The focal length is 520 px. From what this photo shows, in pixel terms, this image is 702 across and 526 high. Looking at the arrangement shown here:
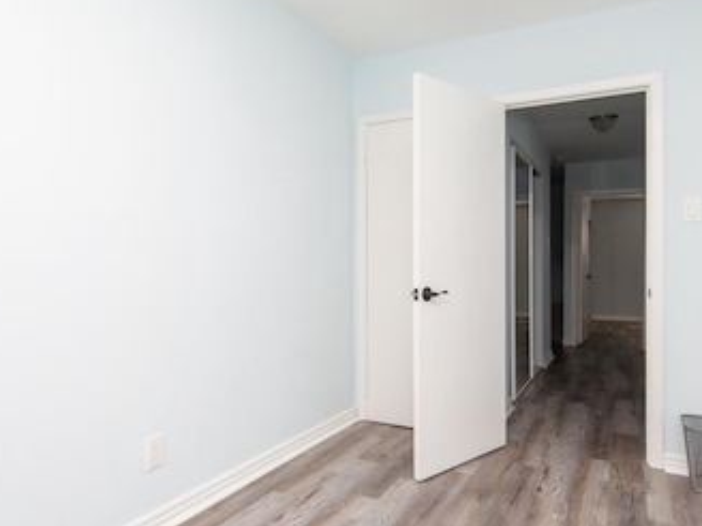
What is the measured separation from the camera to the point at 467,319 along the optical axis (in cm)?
279

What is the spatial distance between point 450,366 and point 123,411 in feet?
5.18

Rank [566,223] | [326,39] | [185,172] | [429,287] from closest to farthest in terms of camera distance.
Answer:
[185,172]
[429,287]
[326,39]
[566,223]

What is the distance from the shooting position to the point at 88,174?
1.77 metres

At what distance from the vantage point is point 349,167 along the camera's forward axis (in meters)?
3.43

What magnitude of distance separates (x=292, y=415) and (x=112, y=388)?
117 cm

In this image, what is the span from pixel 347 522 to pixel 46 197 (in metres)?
1.63

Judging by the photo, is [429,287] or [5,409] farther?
[429,287]

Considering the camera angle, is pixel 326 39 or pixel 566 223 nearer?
pixel 326 39

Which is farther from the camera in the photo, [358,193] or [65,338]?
[358,193]

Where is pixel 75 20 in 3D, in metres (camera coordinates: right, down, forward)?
(-0.90, -0.79, 1.76)

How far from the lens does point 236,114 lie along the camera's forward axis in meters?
2.46

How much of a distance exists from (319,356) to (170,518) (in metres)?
1.28

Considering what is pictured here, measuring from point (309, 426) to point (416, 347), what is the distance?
0.89 metres

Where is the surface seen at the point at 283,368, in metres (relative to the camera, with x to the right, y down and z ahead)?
(-0.36, 0.58, 2.73)

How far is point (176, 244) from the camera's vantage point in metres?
2.11

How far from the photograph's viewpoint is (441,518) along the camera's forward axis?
2.09m

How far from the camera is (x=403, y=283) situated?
334cm

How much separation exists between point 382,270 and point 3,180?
226cm

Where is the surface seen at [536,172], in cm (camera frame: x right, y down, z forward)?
(178, -85, 510)

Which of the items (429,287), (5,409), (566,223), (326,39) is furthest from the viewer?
(566,223)

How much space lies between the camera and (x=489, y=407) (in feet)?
9.48

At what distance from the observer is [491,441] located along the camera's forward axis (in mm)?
2880
